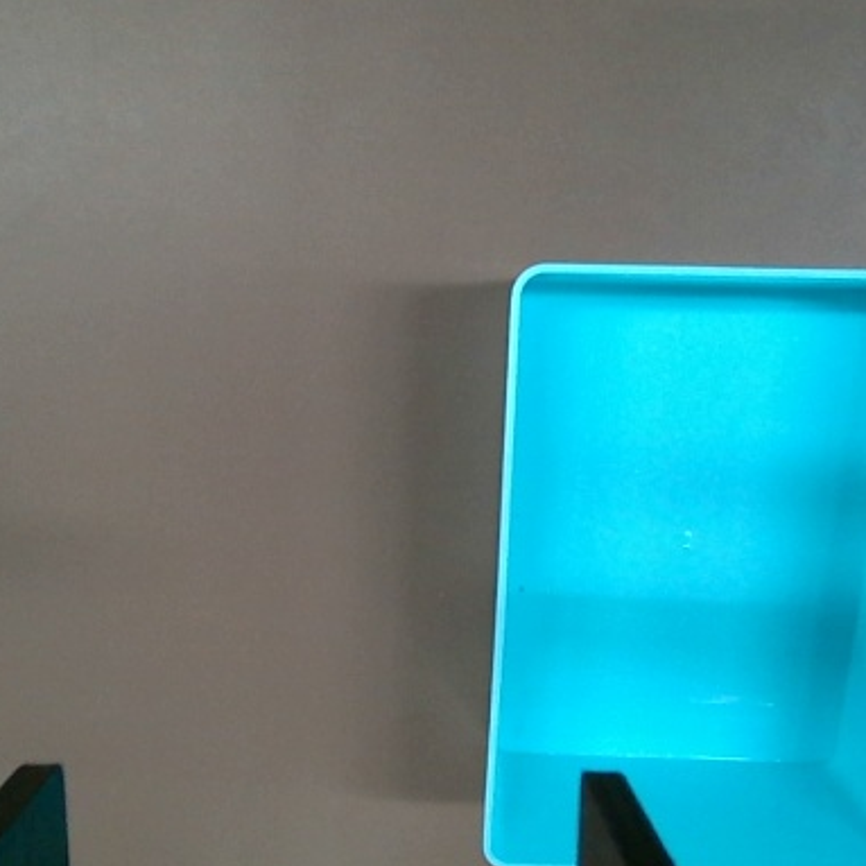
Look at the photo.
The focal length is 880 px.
what correction lines the end effector up with the turquoise bin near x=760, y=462? horizontal and vertical
Roughly is fine. Say it as you would aloud.
Answer: two hundred thirty-one millimetres right, then twenty-five millimetres up
Going 700 millimetres along the direction the fingers point: short of the turquoise bin still? Answer yes or no.
Answer: no
